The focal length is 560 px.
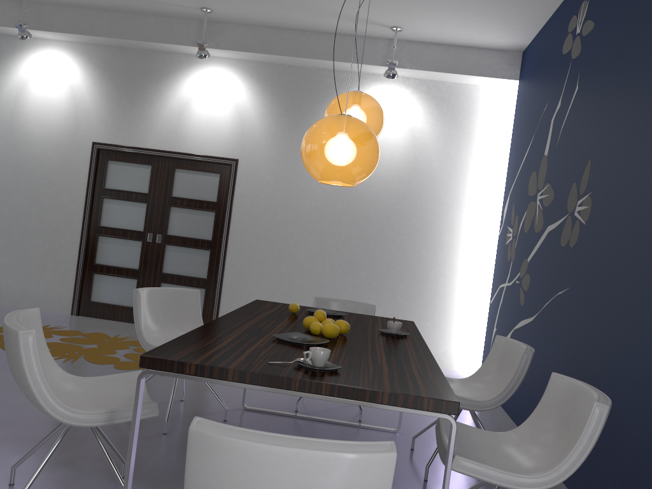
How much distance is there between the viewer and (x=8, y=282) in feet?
22.1

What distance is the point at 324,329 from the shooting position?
9.14ft

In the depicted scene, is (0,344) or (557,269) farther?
(0,344)

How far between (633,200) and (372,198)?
3624mm

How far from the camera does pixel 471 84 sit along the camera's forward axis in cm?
631

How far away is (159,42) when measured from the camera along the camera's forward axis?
628cm

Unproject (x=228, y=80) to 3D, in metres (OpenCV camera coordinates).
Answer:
(-1.12, -1.89, 6.53)

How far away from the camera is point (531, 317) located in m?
4.44

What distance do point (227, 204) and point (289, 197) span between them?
0.72 metres

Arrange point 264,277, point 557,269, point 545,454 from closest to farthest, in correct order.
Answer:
point 545,454 < point 557,269 < point 264,277

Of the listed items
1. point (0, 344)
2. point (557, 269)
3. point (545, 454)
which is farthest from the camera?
point (0, 344)

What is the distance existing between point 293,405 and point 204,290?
2.69 meters

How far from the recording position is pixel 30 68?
671 centimetres

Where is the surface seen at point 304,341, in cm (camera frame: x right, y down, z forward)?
(-10, 45, 259)

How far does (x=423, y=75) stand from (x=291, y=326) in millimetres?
4112

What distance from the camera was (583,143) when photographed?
12.5ft

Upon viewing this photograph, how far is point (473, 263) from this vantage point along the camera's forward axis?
6305mm

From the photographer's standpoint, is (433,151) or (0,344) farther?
(433,151)

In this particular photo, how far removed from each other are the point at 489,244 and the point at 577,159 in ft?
8.17

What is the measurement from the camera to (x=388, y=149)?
20.9 feet

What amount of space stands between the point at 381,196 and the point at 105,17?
3687mm

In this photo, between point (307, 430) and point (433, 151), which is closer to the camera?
point (307, 430)

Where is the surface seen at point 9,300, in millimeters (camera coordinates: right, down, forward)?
(-3768, 672, 6730)
